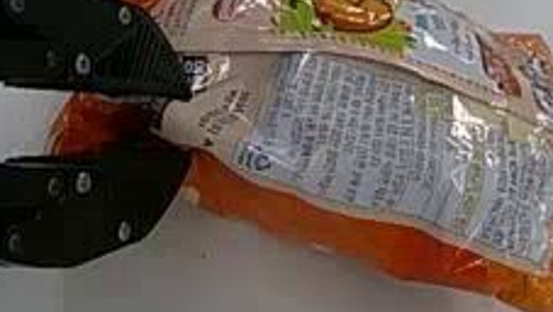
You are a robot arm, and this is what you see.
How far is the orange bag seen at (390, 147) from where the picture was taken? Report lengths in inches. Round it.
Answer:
Close to 7 in.
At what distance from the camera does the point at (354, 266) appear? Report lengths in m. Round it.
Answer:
Roughly 0.22 m from the viewpoint.
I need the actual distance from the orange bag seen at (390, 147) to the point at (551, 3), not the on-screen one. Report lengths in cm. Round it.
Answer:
Best guess: 34 cm.
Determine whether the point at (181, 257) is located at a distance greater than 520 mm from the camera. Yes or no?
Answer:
no
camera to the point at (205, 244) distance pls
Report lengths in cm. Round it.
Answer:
Estimated at 22 cm.
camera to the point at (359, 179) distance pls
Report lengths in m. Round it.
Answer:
It's 0.18 m away.
